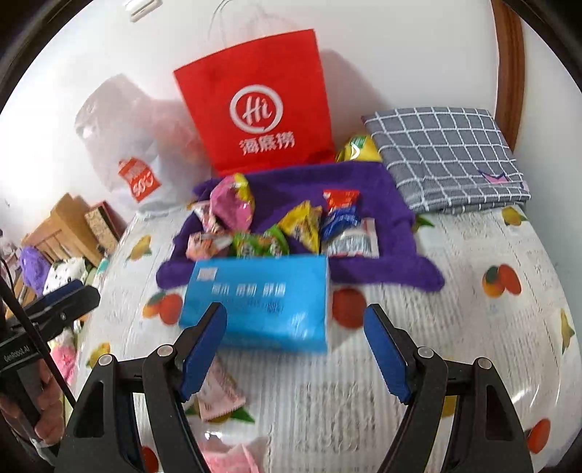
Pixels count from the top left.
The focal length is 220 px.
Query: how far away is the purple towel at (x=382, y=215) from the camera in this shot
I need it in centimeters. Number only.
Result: 30.2
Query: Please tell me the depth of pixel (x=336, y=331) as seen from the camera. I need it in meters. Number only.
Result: 0.227
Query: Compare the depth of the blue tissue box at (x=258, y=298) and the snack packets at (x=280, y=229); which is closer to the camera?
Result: blue tissue box
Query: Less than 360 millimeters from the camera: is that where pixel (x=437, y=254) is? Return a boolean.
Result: true
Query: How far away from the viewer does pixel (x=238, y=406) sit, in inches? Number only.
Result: 7.0
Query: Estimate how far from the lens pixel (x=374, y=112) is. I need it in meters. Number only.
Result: 0.396
